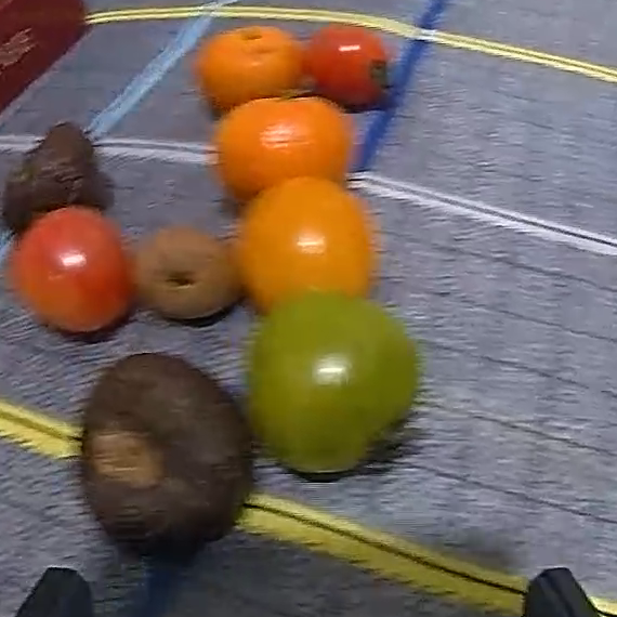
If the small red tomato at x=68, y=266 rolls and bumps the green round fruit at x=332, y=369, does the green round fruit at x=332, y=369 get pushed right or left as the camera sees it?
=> right
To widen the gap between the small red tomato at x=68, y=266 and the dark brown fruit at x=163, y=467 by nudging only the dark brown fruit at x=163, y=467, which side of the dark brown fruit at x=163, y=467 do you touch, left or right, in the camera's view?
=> left
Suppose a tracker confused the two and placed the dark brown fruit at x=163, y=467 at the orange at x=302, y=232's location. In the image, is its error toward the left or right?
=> right
